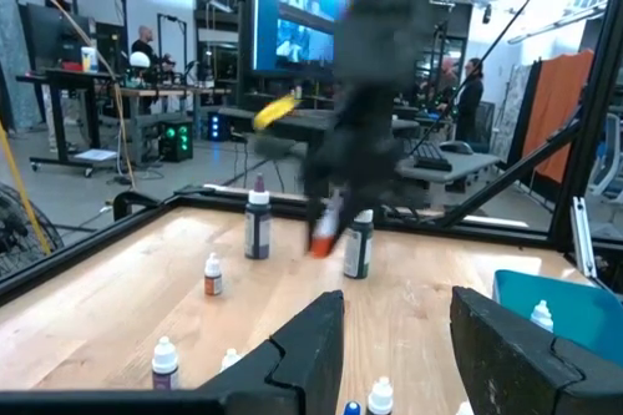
end effector tip to the small white-capped bottle at x=163, y=360 distance	26.4 centimeters.
